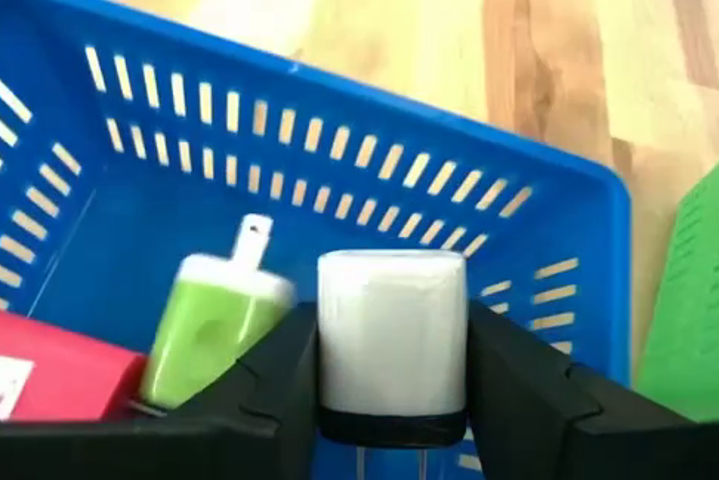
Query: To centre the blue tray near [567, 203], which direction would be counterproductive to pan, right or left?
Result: left
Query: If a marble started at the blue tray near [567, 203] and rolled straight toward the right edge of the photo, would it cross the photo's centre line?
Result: no
